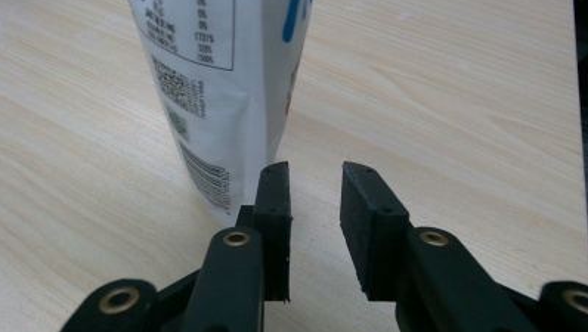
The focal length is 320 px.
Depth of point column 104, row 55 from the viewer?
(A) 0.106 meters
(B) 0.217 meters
(B) 0.217 meters
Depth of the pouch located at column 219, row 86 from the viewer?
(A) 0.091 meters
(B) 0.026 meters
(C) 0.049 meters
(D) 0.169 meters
(A) 0.091 meters
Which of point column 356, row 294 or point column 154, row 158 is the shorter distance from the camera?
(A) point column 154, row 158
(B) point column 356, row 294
(B) point column 356, row 294
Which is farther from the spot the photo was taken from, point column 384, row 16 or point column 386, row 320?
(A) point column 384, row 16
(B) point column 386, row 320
(A) point column 384, row 16
